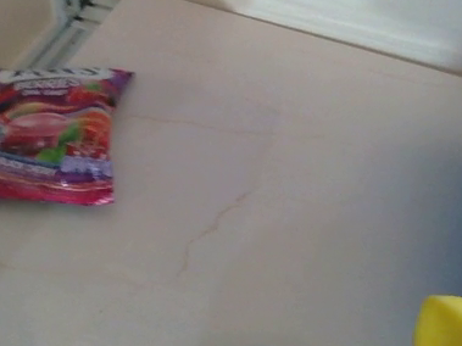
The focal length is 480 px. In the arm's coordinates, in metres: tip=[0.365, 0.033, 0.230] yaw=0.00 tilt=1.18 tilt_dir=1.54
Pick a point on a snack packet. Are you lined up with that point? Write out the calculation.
Snack packet: pixel (37, 145)
Going straight down, the gripper lands: below the picture
Offset right in the picture ≈ -0.085 m
Offset up in the picture ≈ 0.194 m
Picture right, in the arm's axes = (cos(yaw), sin(yaw)) = (cos(0.00), sin(0.00)) = (1.000, 0.000)
Picture up, in the arm's axes = (-sin(yaw), cos(yaw)) = (0.000, 1.000)
Move = offset right × picture right + offset up × picture up = -0.085 × (1.000, 0.000) + 0.194 × (0.000, 1.000) = (-0.085, 0.194) m
New position = tip + move = (0.365, 0.033) + (-0.085, 0.194) = (0.280, 0.227) m
Distance to move = √((-0.085)² + 0.194²) = 0.212 m
Lined up (within 0.02 m)? 0.212 ≥ 0.02, so no
